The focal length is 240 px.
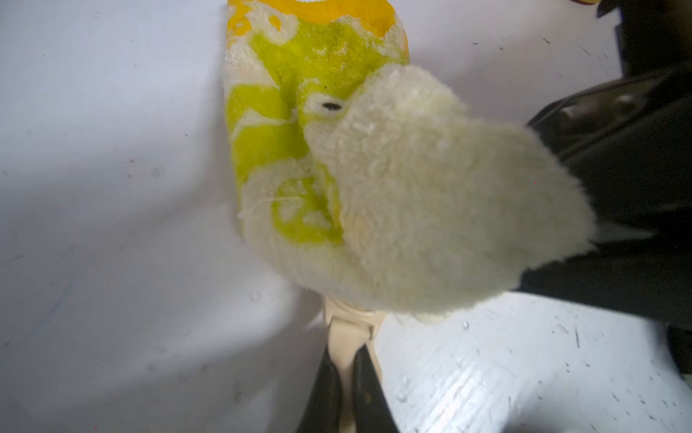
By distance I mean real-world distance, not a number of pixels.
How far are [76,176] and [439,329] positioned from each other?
17.4 centimetres

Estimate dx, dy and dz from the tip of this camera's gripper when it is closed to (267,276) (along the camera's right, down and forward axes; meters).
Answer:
(-0.034, -0.024, 0.011)

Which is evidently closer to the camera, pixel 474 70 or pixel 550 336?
pixel 550 336

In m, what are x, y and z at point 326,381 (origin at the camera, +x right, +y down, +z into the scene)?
(-0.005, 0.047, 0.072)

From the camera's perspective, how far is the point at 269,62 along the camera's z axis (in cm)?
12.1

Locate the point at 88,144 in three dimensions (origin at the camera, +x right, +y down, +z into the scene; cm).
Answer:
(-11.6, -2.9, 11.0)

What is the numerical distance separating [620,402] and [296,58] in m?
0.232

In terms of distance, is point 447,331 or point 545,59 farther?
point 545,59

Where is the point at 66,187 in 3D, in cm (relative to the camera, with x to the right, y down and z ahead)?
(-11.6, -0.9, 10.1)

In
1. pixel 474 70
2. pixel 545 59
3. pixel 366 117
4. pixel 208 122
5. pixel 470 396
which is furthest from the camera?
pixel 545 59

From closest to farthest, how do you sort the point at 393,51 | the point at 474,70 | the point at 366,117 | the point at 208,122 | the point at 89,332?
the point at 366,117
the point at 89,332
the point at 208,122
the point at 393,51
the point at 474,70

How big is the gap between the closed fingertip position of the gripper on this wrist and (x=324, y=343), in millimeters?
11

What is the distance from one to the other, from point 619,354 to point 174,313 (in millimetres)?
219

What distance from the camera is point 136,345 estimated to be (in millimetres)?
88

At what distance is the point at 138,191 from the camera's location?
0.107 meters

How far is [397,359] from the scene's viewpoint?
107mm

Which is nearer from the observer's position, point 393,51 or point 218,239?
point 218,239

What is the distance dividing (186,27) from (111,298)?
0.150 metres

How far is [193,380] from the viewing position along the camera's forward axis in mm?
88

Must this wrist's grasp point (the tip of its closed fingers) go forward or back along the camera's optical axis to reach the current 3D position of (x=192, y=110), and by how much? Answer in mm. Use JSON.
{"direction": "forward", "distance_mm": 34}

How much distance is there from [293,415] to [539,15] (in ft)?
1.374

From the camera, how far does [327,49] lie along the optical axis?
0.466ft

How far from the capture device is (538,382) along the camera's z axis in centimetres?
11.5

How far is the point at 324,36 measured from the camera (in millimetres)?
146

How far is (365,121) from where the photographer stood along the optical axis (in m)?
0.061

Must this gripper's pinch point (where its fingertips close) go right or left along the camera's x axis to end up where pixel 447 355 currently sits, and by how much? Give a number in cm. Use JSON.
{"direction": "right", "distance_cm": 4.7}
